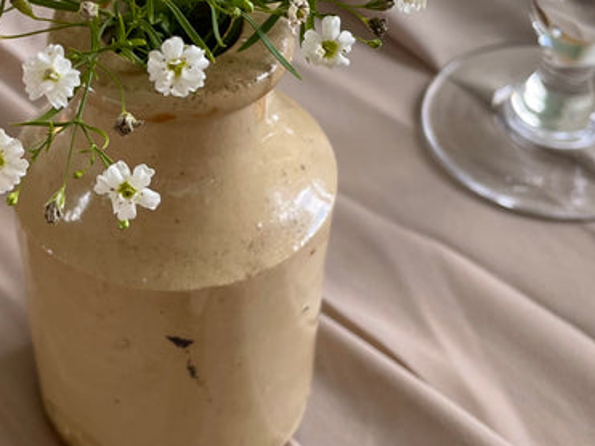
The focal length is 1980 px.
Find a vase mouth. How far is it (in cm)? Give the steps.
Pixel: (217, 87)
Opposite edges: (55, 40), (286, 68)
Span in pixels = √((286 − 55)² + (68 − 40)²) = 233 px
Physical span ≈ 4.4 cm
Depth = focal length × physical span / span in pixels = 1980 × 4.4 / 233 = 37.4 cm
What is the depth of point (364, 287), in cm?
50.0
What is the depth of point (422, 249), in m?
0.51
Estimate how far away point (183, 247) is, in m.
0.40
